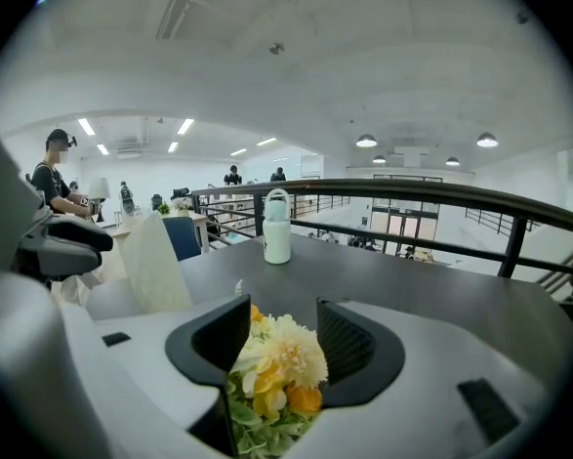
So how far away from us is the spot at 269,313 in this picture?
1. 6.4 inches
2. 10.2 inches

2

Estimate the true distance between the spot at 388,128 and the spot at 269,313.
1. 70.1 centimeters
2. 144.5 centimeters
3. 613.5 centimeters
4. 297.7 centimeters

3

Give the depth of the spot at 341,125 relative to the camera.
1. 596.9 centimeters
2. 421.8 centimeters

2

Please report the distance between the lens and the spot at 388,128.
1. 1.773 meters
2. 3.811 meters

2

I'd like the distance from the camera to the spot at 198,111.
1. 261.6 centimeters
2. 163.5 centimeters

2

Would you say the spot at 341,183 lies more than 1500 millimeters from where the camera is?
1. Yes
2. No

2

